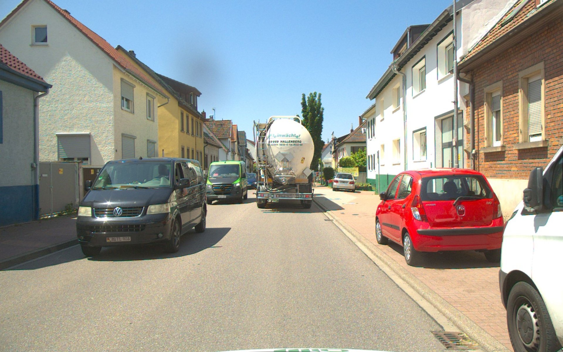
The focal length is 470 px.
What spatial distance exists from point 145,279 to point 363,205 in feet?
52.3

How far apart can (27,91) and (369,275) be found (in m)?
13.1

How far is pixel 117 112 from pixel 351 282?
1989 cm

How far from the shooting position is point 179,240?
31.8ft

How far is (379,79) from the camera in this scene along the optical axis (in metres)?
26.7

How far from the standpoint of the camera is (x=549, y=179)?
3.44 meters

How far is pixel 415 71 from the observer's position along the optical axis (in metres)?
21.5

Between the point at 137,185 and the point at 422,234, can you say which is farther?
the point at 137,185

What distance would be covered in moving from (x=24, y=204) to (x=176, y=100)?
76.1 ft

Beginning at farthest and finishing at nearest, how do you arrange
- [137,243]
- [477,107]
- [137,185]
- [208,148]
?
[208,148] > [477,107] > [137,185] > [137,243]

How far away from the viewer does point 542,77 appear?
1083 centimetres

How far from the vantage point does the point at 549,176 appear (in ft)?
11.0

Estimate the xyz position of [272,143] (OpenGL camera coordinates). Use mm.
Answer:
(-557, 1166, -19256)

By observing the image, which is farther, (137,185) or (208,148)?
(208,148)

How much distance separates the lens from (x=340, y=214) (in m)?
18.1

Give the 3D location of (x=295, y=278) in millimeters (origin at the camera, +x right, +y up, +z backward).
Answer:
(140, -1504, -7077)

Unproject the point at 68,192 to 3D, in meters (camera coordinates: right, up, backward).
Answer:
(-8.57, -0.73, -18.62)

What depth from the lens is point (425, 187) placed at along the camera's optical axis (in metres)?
9.57

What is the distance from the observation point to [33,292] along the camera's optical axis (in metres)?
6.58

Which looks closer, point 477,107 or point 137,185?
point 137,185

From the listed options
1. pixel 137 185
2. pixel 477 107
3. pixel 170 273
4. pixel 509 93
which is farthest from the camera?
pixel 477 107

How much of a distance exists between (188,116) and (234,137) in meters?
37.1

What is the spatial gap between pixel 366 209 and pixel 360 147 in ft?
198
